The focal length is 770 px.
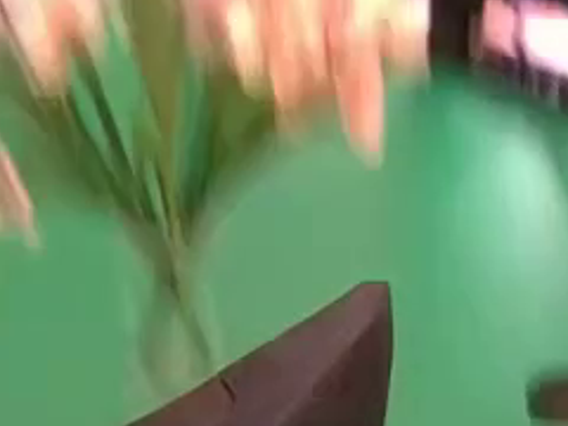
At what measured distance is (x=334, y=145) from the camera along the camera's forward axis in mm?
644

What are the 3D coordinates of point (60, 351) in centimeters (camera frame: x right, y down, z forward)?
(-12.7, 8.1, 49.7)

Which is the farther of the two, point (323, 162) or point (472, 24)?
point (472, 24)

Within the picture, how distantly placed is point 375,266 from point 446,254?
57 millimetres

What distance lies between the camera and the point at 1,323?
509mm

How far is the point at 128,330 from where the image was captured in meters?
0.51

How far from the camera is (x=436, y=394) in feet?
1.59

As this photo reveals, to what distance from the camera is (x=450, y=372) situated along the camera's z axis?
0.50 meters

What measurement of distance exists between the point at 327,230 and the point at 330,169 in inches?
2.70

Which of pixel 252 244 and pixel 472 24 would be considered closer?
pixel 252 244

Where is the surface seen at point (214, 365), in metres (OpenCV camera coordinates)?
(-0.040, 0.093, 0.495)

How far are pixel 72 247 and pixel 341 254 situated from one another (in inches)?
7.02

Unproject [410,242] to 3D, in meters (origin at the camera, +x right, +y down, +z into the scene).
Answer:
(0.095, 0.022, 0.574)

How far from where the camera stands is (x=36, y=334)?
0.51 meters

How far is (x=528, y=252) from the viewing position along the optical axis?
0.58m

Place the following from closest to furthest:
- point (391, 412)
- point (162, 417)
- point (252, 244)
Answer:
point (162, 417)
point (391, 412)
point (252, 244)

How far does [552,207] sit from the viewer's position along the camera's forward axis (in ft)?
2.01

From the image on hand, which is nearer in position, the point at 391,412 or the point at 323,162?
the point at 391,412

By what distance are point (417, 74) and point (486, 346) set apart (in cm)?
31.2

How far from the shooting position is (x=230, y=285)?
1.766 feet

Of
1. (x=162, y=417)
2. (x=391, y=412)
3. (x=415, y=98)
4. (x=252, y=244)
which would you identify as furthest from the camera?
(x=415, y=98)

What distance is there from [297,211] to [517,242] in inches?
6.75

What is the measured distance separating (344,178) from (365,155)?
0.04m
